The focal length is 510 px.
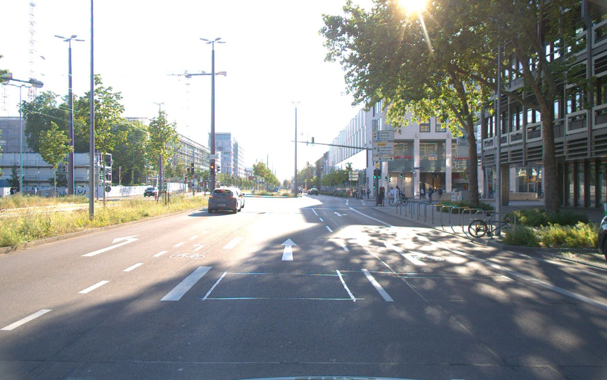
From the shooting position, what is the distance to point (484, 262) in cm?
1171

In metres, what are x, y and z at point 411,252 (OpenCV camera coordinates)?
(2.73, 1.65, 13.57)

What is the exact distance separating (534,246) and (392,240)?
4.27 m

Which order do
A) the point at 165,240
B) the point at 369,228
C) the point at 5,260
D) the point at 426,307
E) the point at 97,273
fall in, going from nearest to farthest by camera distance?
the point at 426,307, the point at 97,273, the point at 5,260, the point at 165,240, the point at 369,228

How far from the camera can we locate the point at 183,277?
8862 millimetres

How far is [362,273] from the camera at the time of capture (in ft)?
31.6

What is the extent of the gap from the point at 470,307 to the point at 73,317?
5.11 meters

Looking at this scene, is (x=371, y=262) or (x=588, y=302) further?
(x=371, y=262)

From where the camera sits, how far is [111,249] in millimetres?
12504

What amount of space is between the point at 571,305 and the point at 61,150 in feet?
139

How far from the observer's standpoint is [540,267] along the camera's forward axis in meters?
11.3

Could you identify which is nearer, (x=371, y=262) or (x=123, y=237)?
(x=371, y=262)

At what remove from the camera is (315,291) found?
7.90 m

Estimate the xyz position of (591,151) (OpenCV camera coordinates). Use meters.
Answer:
(14.84, -1.77, 26.80)

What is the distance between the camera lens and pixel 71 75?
46977 mm

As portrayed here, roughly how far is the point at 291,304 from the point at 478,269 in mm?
5246

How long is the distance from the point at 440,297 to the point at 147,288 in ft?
14.8

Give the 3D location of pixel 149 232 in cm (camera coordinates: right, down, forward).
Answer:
(-538, 145, 1727)

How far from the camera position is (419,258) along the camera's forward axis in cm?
1230

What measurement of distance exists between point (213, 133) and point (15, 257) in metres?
37.5

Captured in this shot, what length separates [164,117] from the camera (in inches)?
1265

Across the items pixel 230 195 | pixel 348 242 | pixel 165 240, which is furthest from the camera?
pixel 230 195
